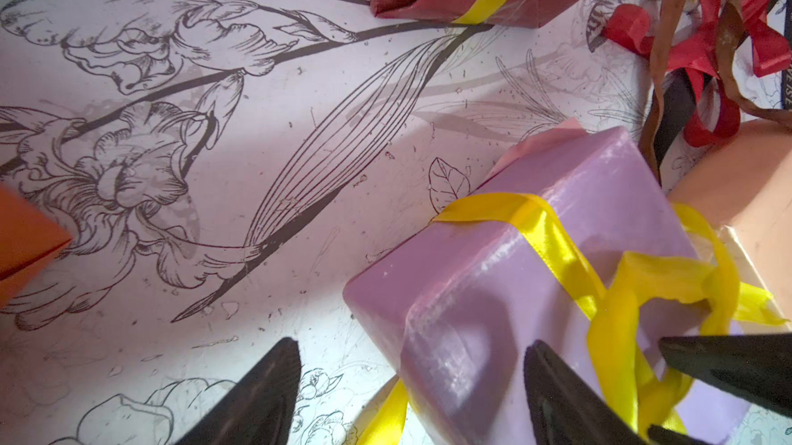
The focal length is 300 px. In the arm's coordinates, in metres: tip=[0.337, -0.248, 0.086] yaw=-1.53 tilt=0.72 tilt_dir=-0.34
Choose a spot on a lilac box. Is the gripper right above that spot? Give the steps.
Lilac box: pixel (460, 298)
Where the gripper would land: (414, 356)
Gap right in the image ≈ 0.014 m
Gap up in the image ≈ 0.015 m
Image right, in the arm's axes = (cos(yaw), sin(yaw)) = (cos(-1.53), sin(-1.53)) = (0.041, -0.999)
Image up, in the arm's axes = (-sin(yaw), cos(yaw)) = (0.999, 0.041)
Move = gap right · image right + gap up · image up = 0.014 · (0.041, -0.999) + 0.015 · (0.999, 0.041) = (0.016, -0.013) m
New position = tip + move = (0.337, -0.248) + (0.016, -0.013) = (0.353, -0.261) m
Distance to move = √(0.016² + (-0.013)²) = 0.021 m
Lined up (within 0.02 m)? 0.021 ≥ 0.02, so no
